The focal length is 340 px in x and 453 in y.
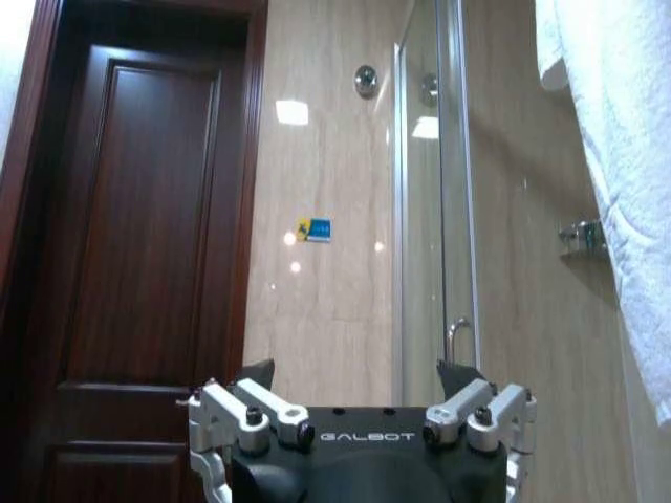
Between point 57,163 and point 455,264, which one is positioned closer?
point 455,264

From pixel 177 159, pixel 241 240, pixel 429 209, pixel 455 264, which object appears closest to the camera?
pixel 455 264

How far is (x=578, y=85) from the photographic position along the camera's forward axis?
22.29 inches

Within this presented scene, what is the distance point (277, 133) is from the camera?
126.2cm

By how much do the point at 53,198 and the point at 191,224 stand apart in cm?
48.8

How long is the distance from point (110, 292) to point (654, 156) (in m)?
1.436

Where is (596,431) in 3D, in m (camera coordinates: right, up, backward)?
(0.956, -0.487, -1.254)

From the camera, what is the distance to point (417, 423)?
12.8cm

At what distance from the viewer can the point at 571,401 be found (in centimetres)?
124.3

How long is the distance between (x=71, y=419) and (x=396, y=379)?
3.493 ft

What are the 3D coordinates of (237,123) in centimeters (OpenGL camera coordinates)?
(-39.8, 39.5, -134.9)

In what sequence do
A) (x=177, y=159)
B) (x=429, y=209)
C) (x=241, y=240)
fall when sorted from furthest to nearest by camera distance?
(x=177, y=159), (x=241, y=240), (x=429, y=209)

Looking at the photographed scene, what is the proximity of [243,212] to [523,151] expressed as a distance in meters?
1.124

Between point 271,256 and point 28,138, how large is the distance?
0.854 meters

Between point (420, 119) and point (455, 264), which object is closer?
point (455, 264)

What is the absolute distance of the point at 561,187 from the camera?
138.8 centimetres

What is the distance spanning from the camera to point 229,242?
126.1 centimetres

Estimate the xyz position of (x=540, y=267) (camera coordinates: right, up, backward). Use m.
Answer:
(0.782, -0.034, -1.312)

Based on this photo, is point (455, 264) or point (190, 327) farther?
point (190, 327)

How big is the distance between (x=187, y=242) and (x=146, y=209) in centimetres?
18.2

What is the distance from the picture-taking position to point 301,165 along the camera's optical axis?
1.250 m

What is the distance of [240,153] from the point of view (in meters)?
1.231

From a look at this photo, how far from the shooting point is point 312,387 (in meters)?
1.112
